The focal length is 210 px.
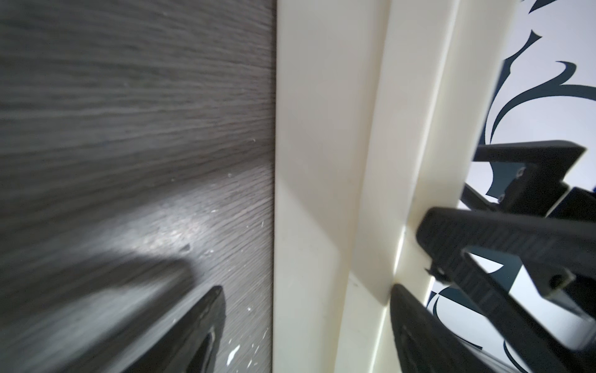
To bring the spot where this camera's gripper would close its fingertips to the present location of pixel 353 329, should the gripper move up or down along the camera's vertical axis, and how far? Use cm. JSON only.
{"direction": "down", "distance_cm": 2.5}

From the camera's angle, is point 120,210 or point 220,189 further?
point 220,189

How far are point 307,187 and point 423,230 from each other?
55mm

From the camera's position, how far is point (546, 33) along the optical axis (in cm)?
41.1

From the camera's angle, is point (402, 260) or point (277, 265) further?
point (277, 265)

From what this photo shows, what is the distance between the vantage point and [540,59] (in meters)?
0.423

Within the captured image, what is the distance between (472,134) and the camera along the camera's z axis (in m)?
0.068

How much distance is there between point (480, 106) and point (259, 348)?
0.189 m

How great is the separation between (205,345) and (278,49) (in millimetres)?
125

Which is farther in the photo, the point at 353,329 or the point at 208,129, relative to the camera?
the point at 353,329

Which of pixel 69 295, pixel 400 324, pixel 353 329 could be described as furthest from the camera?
pixel 353 329

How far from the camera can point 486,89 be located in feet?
0.207

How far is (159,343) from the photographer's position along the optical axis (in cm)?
6.3

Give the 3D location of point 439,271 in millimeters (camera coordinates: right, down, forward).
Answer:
(56, 35, 86)

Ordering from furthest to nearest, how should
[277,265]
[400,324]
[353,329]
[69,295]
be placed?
[277,265] > [353,329] > [400,324] > [69,295]

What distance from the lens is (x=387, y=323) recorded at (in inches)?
3.96

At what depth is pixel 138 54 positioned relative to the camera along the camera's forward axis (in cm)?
6.2

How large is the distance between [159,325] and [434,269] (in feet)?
0.384

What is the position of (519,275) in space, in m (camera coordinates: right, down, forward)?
(0.527, 0.219, 0.505)

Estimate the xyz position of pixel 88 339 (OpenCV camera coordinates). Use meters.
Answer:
(-0.070, 0.049, 0.068)

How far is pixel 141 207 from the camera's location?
0.071 m

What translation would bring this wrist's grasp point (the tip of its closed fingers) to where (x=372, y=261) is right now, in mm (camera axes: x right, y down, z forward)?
(33, -15, 2)

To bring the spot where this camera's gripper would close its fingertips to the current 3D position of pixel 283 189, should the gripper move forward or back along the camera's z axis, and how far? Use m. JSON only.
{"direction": "forward", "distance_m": 0.025}

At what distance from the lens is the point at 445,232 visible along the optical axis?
78mm

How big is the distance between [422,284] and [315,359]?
3.64 inches

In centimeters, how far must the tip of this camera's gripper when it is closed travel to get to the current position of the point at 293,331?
6.9

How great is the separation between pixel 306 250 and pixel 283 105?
7.5 cm
